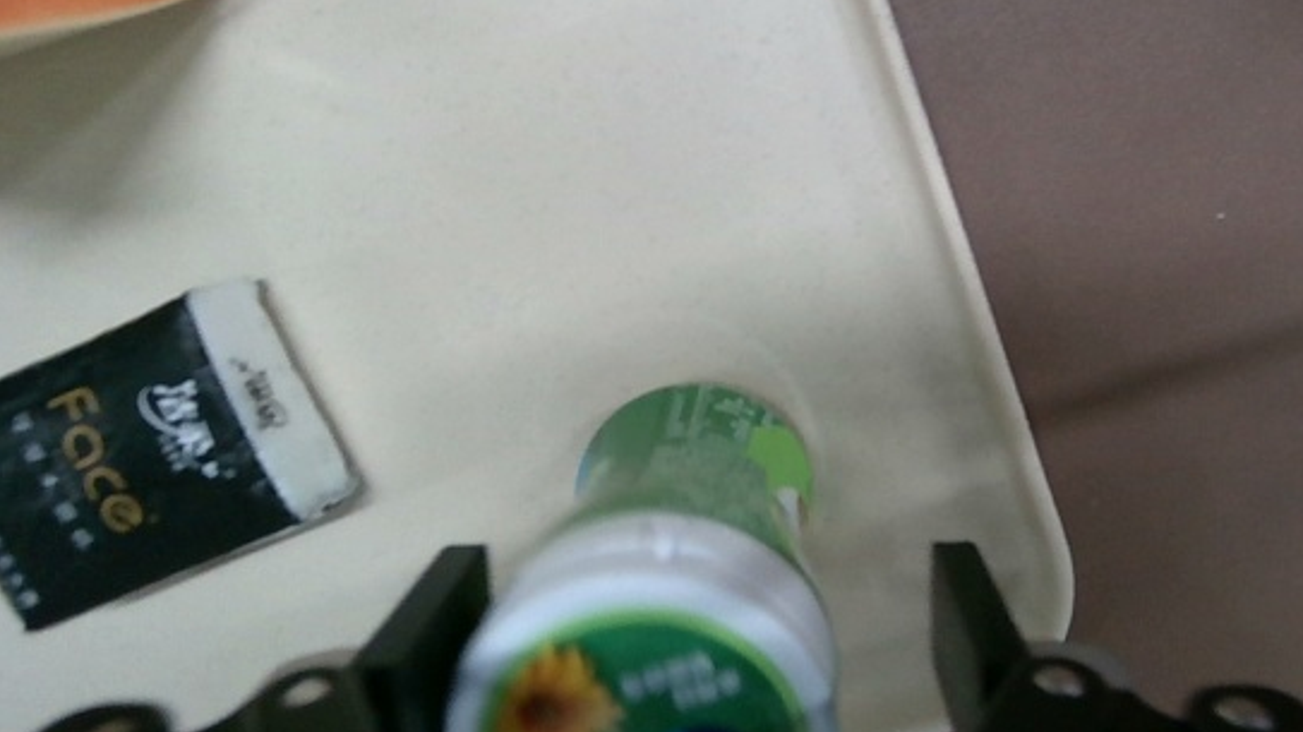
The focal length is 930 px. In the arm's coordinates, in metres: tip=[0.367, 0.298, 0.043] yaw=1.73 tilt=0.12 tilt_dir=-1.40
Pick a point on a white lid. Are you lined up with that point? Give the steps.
White lid: pixel (644, 709)
Spot straight below the gripper: (718, 566)
Offset right in the image ≈ -0.002 m
Offset up in the image ≈ -0.001 m
Image right, in the arm's axes = (cos(yaw), sin(yaw)) = (cos(1.73), sin(1.73)) = (-0.159, 0.987)
Image up, in the arm's axes = (-sin(yaw), cos(yaw)) = (-0.987, -0.159)
Move = offset right * image right + offset up * image up = -0.002 * (-0.159, 0.987) + (-0.001) * (-0.987, -0.159) = (0.001, -0.002) m
Target = tip + move = (0.367, 0.298) + (0.001, -0.002) = (0.368, 0.296) m
Length of the move = sqrt(0.001^2 + (-0.002)^2) = 0.002 m
Lined up (within 0.02 m)? 0.002 < 0.02, so yes
